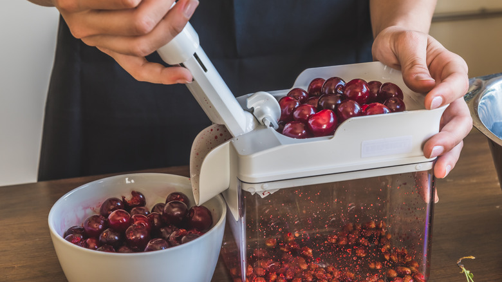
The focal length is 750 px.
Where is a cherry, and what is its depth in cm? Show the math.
Pixel: (322, 123)
Edges: (309, 129), (336, 116)
Size in the image = √((336 − 309)² + (129 − 116)²) = 30 px
True size ≈ 2.3 cm
Distance = focal length × true size / size in the image = 750 × 2.3 / 30 = 57.5 cm
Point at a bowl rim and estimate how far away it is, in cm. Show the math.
Pixel: (131, 253)
Edges: (47, 220), (225, 215)
Size in the image = √((225 − 47)² + (220 − 215)²) = 178 px
True size ≈ 14.1 cm
Distance = focal length × true size / size in the image = 750 × 14.1 / 178 = 59.4 cm
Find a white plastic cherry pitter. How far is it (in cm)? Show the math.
Pixel: (306, 160)
Edges: (202, 133), (434, 181)
Size in the image = √((434 − 202)² + (181 − 133)²) = 237 px
True size ≈ 18.3 cm
Distance = focal length × true size / size in the image = 750 × 18.3 / 237 = 57.9 cm
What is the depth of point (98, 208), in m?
0.656
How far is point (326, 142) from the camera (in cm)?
56.0
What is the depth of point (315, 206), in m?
0.587
